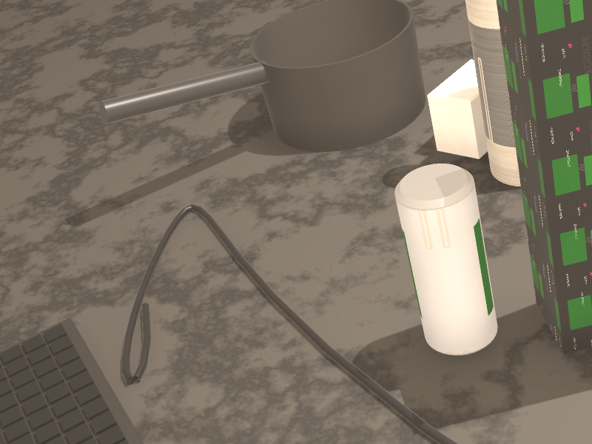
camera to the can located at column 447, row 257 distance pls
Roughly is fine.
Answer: Roughly 0.67 m.
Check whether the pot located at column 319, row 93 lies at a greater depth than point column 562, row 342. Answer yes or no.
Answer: Yes.
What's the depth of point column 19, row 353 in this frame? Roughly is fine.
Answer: Roughly 0.82 m.
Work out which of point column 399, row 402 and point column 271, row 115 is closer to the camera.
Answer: Point column 399, row 402.
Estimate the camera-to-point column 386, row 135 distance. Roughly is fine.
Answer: Roughly 1.01 m.
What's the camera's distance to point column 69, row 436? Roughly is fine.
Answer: Roughly 0.72 m.
